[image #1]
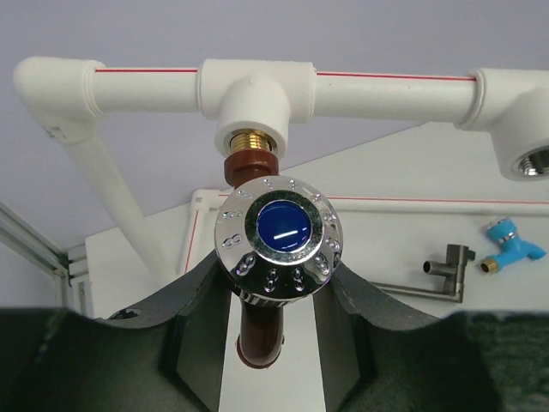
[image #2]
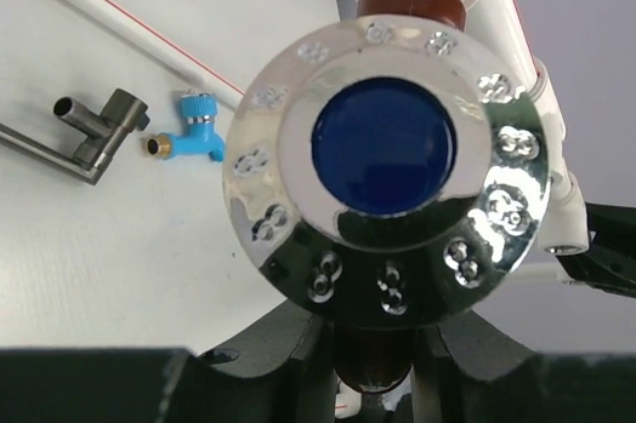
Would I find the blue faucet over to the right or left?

Left.

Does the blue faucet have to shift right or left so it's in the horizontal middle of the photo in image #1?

Left.

